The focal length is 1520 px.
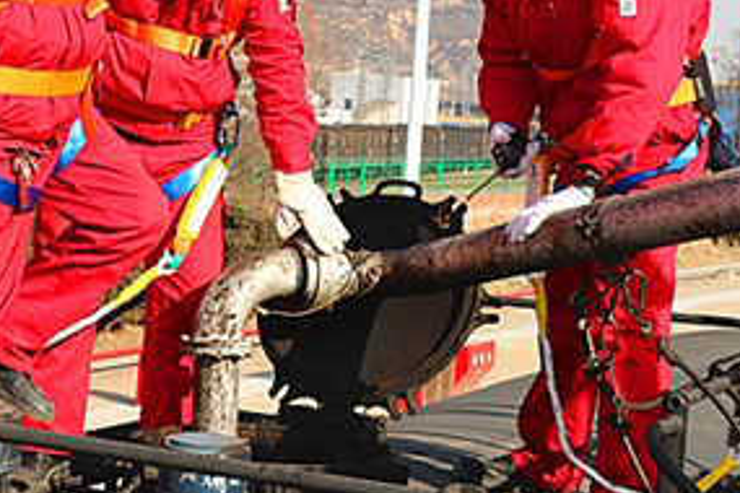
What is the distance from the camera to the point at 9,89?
4449 millimetres

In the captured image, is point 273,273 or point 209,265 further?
point 209,265

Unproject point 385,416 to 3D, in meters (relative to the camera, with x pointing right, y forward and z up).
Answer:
(0.04, 4.24, -0.47)

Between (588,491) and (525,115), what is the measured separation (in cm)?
139

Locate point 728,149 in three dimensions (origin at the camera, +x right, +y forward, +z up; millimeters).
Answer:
(1321, 5595, 360)

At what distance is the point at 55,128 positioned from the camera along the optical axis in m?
4.60

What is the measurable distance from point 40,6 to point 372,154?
2596 cm

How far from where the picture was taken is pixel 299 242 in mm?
4336

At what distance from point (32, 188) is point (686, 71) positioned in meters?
2.29

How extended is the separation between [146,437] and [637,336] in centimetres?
169

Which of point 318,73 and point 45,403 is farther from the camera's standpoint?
point 318,73

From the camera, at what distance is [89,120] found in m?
4.93

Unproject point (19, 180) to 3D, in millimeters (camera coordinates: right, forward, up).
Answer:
(-1036, 4472, 196)

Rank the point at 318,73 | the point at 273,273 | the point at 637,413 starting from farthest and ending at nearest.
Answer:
1. the point at 318,73
2. the point at 637,413
3. the point at 273,273

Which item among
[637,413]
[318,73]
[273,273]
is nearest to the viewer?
[273,273]

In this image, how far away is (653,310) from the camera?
487 centimetres

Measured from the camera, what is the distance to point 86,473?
3.98 meters

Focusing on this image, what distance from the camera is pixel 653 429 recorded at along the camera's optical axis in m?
3.39

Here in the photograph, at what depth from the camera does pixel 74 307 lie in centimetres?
492

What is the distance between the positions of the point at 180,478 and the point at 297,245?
1.27 m

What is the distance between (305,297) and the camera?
418 cm

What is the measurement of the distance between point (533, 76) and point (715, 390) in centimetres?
209
